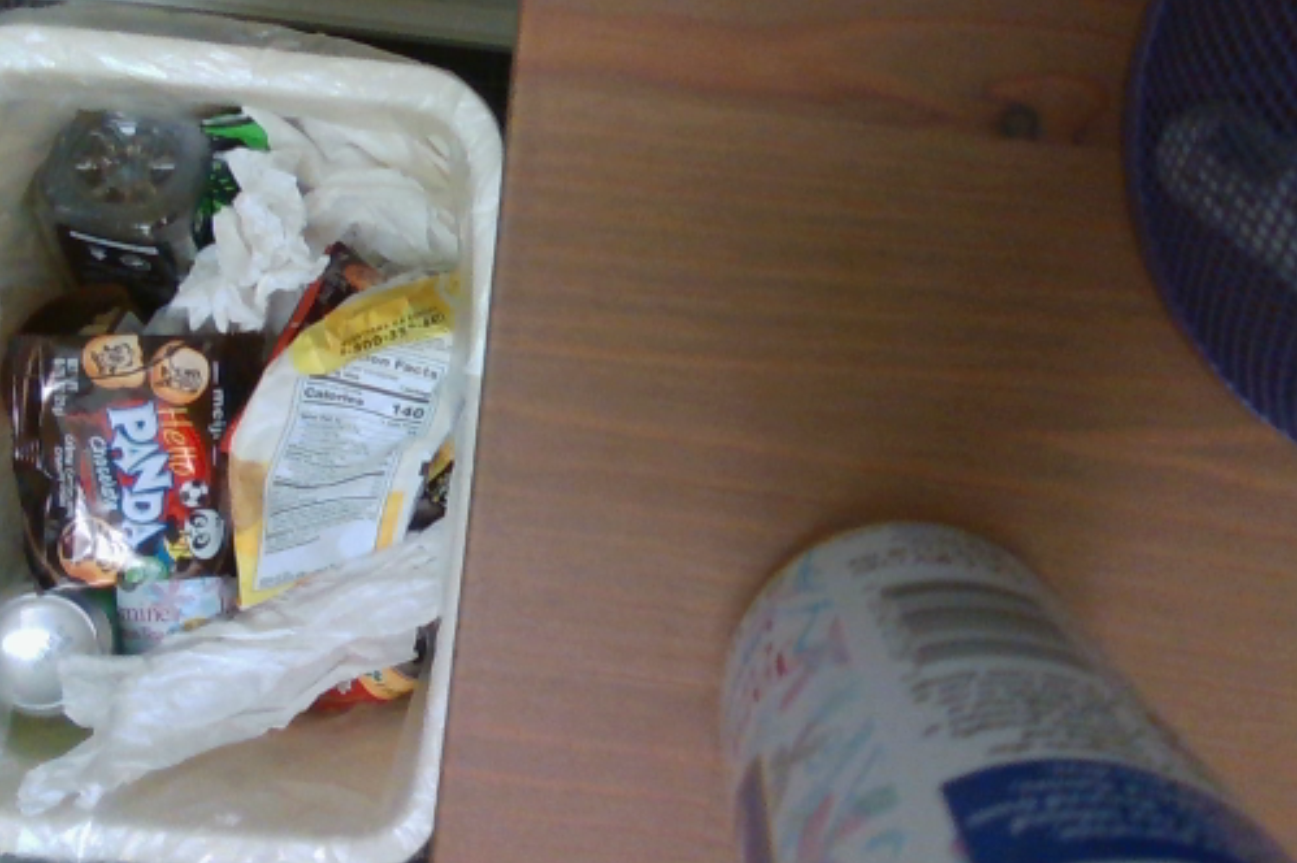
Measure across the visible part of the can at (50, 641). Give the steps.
Physical size ≈ 4.9 cm
Edge pixels: (50, 591), (50, 713)
Size in pixels = 713 - 591 = 122 px
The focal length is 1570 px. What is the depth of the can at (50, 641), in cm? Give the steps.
Distance = focal length × physical size / size in pixels = 1570 × 4.9 / 122 = 63.1 cm
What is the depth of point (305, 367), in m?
0.604
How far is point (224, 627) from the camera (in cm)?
66.8
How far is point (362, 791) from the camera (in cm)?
64.4
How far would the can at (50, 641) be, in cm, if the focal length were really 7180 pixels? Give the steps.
Distance = focal length × physical size / size in pixels = 7180 × 4.9 / 122 = 288.4 cm
